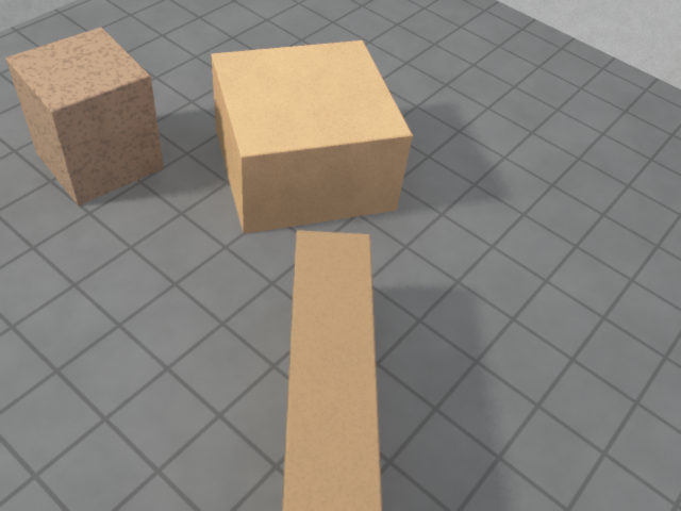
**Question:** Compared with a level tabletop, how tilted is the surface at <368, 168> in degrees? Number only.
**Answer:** 90

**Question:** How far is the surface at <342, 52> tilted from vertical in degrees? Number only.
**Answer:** 90

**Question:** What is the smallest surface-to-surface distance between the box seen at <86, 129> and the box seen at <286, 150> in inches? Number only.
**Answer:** 2.0

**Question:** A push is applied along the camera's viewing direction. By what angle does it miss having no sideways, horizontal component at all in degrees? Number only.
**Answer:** 40

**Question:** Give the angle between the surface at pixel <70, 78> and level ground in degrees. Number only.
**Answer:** 0

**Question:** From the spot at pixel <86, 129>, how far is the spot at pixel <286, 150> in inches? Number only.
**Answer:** 5.8

